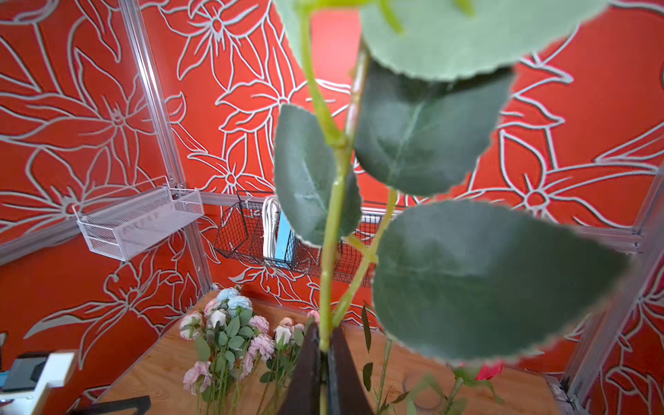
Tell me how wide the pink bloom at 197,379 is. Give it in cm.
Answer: 6.6cm.
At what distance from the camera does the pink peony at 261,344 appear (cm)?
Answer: 67.1cm.
